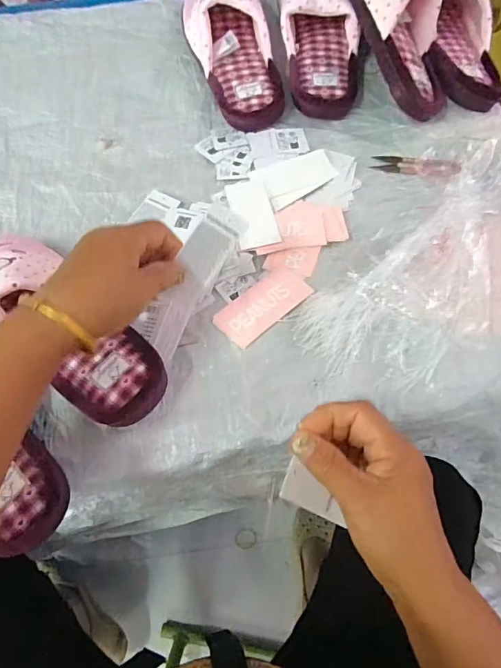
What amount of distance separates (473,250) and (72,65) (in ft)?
1.799

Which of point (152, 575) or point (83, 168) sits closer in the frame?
point (83, 168)

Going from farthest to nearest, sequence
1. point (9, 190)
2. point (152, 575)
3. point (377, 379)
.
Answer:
point (152, 575) → point (9, 190) → point (377, 379)

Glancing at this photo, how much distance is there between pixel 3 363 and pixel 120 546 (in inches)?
26.08

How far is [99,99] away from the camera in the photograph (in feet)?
1.915

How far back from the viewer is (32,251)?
0.434m

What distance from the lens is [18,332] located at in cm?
28.6

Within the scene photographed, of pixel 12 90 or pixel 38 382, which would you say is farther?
pixel 12 90

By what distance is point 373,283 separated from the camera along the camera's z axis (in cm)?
43.5

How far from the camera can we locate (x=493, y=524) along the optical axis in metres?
0.655

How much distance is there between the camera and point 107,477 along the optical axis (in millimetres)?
393

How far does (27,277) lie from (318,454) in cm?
27.6

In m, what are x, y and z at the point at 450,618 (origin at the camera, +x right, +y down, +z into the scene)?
(0.120, 0.171, 0.268)

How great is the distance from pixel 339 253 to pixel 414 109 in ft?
0.686

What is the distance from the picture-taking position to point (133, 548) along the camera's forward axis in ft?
2.699

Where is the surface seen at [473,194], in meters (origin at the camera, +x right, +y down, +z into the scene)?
(0.226, -0.141, 0.464)

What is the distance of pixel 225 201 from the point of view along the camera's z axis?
20.34 inches

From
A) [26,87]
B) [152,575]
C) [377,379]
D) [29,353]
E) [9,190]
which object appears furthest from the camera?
[152,575]

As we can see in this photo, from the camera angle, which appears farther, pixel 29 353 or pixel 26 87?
pixel 26 87

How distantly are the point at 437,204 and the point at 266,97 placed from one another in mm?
246

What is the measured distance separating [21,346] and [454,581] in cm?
30.6

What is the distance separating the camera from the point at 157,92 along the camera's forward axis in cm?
59.4

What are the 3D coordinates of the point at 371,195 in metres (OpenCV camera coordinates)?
(0.137, -0.156, 0.518)
